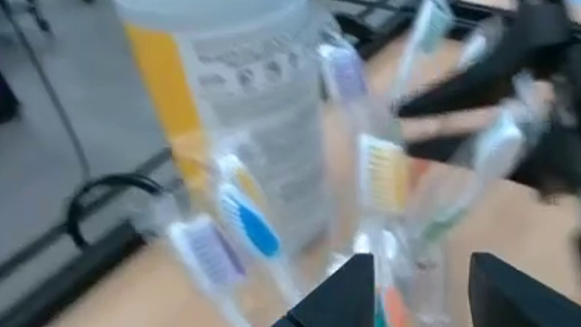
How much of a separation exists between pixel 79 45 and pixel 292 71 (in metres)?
2.797

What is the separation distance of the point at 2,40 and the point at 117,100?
106.3cm

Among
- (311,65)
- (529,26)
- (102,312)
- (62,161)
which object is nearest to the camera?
(529,26)

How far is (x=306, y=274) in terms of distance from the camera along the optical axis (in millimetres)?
361

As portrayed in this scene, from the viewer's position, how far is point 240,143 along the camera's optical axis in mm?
306

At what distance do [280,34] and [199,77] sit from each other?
0.049 meters

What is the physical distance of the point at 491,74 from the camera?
22.5 centimetres

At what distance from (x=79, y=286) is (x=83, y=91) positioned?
222.2 cm

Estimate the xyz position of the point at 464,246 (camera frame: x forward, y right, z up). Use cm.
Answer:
(35.6, 13.0, -6.2)

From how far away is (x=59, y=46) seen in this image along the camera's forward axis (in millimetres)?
2824

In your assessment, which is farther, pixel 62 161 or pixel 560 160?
pixel 62 161

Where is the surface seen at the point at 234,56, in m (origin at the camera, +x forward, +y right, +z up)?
(0.271, -0.028, 0.056)

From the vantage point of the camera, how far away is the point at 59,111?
7.607 feet

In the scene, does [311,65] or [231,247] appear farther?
[311,65]

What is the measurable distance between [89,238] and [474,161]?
154.6 centimetres

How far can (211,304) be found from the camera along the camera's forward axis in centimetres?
35.7

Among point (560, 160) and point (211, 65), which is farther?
point (211, 65)

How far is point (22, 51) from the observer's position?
2.836 meters

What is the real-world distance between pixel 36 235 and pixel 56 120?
695 mm

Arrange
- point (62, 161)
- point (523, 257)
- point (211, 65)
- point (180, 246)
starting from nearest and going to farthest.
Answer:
point (180, 246) < point (211, 65) < point (523, 257) < point (62, 161)

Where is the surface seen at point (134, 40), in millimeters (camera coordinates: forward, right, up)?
(283, -81, 65)

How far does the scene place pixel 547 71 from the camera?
8.81 inches

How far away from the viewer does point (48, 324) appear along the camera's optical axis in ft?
1.202
